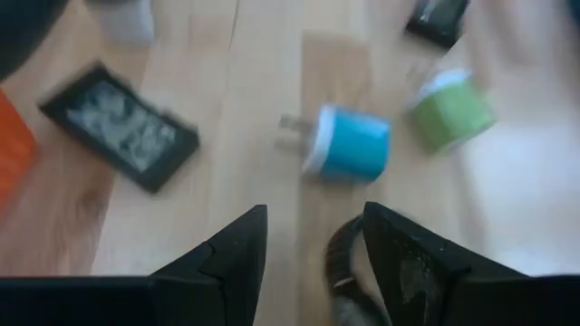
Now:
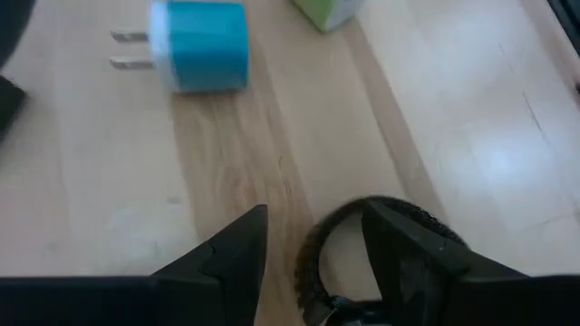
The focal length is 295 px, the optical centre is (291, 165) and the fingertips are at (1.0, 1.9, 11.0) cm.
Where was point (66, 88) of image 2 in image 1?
[230, 149]
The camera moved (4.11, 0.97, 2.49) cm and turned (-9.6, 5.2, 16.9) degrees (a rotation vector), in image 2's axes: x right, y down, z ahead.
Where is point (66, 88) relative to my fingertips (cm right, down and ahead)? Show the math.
In image 1: (230, 149)
Lens distortion: small
With the camera's turn undone = (230, 149) rotated by (9.6, -5.2, -16.9) degrees = (191, 122)
Disparity in x = 191 - 66 = 125 px
Pixels from centre = 191 - 291 = -100 px
Depth = (focal length × move right - pixels from centre × move ahead) / disparity = (295 × 4.11 - (-100) × 2.49) / 125 = (1212.45 - (-249)) / 125 = 1461.45 / 125 = 11.7 cm
Right of the camera ≈ -9.1 cm
Down from the camera ≈ -3.1 cm
Offset = (right, down, depth) - fingertips = (-9.1, -3.1, 11.7) - (1.0, 1.9, 11.0) = (-10.1, -5.0, 0.7) cm
If I closed now, would that point be between the fingertips? no
